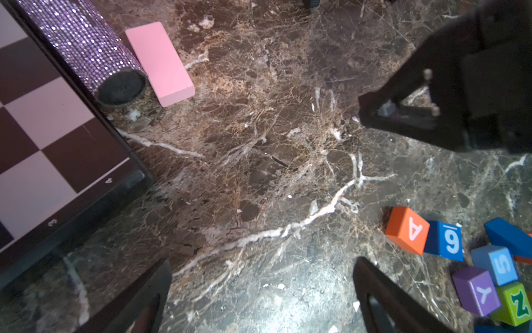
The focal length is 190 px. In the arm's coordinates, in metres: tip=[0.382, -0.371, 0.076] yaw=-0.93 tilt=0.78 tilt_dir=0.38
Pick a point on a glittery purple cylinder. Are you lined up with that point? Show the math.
Glittery purple cylinder: at (109, 71)
Going straight down, the gripper lands at: (244, 250)
Error right in the picture ≈ -0.094 m
Error up in the picture ≈ 0.106 m
Picture right, in the arm's axes = (cos(yaw), sin(yaw)) = (cos(-0.93), sin(-0.93)) = (0.598, -0.802)
Picture up, in the arm's axes = (-sin(yaw), cos(yaw)) = (0.802, 0.598)
Move = error right · picture right + error up · picture up = -0.094 · (0.598, -0.802) + 0.106 · (0.802, 0.598) = (0.029, 0.139) m
Goal = tip + move = (0.382, -0.371) + (0.029, 0.139) = (0.411, -0.232) m
Distance to move = √(0.029² + 0.139²) = 0.142 m
Lined up (within 0.02 m)? 0.142 ≥ 0.02, so no
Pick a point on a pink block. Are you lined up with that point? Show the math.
Pink block: at (170, 81)
Going straight down, the gripper lands at: (244, 250)
Error right in the picture ≈ -0.064 m
Error up in the picture ≈ 0.119 m
Picture right, in the arm's axes = (cos(yaw), sin(yaw)) = (cos(-0.93), sin(-0.93)) = (0.598, -0.802)
Picture up, in the arm's axes = (-sin(yaw), cos(yaw)) = (0.802, 0.598)
Move = error right · picture right + error up · picture up = -0.064 · (0.598, -0.802) + 0.119 · (0.802, 0.598) = (0.057, 0.122) m
Goal = tip + move = (0.382, -0.371) + (0.057, 0.122) = (0.439, -0.249) m
Distance to move = √(0.057² + 0.122²) = 0.135 m
Lined up (within 0.02 m)? 0.135 ≥ 0.02, so no
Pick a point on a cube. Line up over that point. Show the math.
Cube: at (444, 238)
Going straight down, the gripper lands at: (244, 250)
Error right in the picture ≈ 0.187 m
Error up in the picture ≈ 0.004 m
Picture right, in the arm's axes = (cos(yaw), sin(yaw)) = (cos(-0.93), sin(-0.93)) = (0.598, -0.802)
Picture up, in the arm's axes = (-sin(yaw), cos(yaw)) = (0.802, 0.598)
Move = error right · picture right + error up · picture up = 0.187 · (0.598, -0.802) + 0.004 · (0.802, 0.598) = (0.115, -0.148) m
Goal = tip + move = (0.382, -0.371) + (0.115, -0.148) = (0.497, -0.519) m
Distance to move = √(0.115² + (-0.148)²) = 0.187 m
Lined up before the move (within 0.02 m)? 0.187 ≥ 0.02, so no
